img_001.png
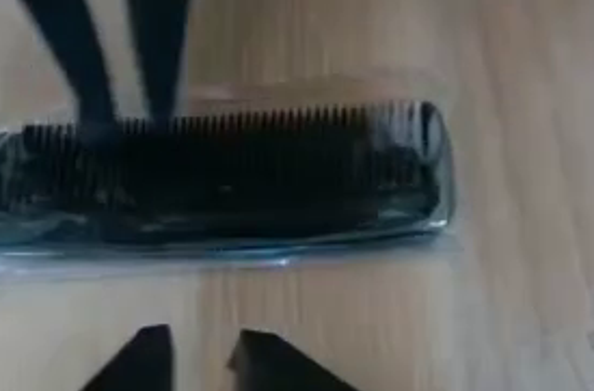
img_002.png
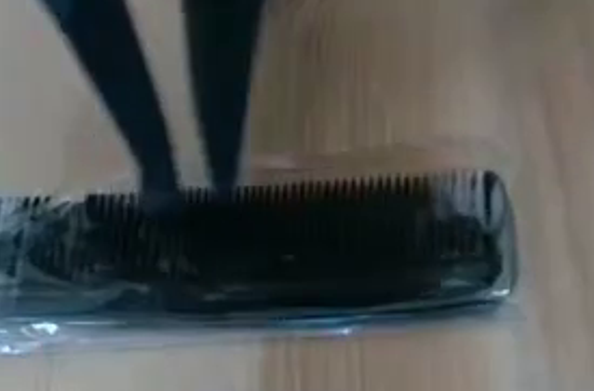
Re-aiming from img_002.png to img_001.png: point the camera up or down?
Down

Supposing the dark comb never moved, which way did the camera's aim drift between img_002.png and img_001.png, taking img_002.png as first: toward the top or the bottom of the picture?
The bottom

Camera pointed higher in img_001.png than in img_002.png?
No

